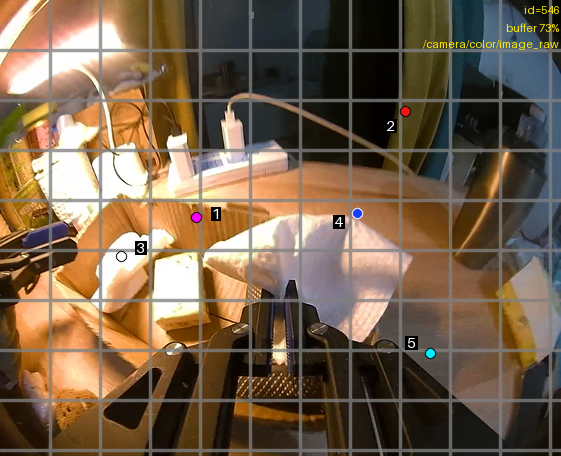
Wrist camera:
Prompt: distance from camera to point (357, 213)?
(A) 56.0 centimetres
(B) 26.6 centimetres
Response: B

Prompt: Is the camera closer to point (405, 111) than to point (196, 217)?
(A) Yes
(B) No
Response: B

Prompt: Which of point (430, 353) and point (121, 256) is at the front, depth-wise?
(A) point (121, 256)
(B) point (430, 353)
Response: B

